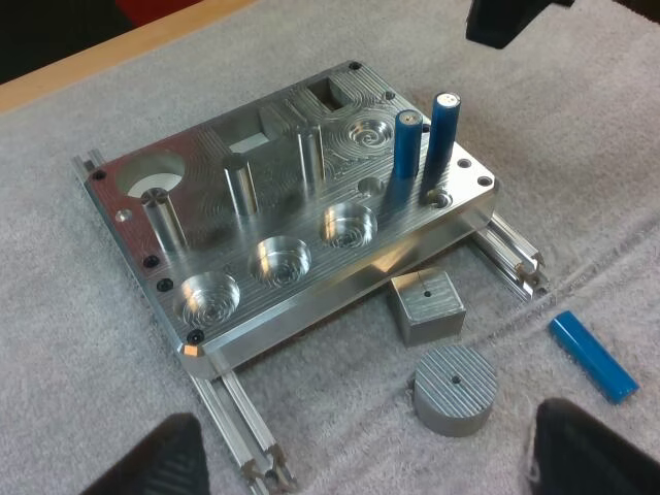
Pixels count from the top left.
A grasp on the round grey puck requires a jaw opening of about 5 cm.
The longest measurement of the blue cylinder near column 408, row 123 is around 5 cm.
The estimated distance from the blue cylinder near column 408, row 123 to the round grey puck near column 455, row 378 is 17 cm.
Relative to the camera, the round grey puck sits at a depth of 38 cm.
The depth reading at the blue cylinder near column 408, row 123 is 41 cm.
